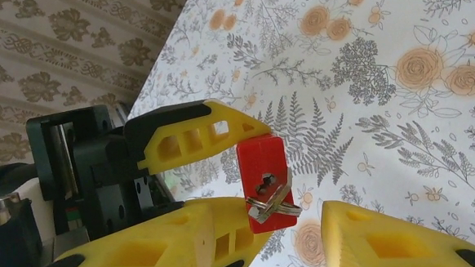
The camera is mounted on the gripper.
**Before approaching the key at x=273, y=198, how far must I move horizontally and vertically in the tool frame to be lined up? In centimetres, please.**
right: 0.3 cm; down: 2.3 cm

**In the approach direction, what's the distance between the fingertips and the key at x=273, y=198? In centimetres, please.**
3.3 cm

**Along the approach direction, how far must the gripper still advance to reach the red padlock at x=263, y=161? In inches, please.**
1.7 in

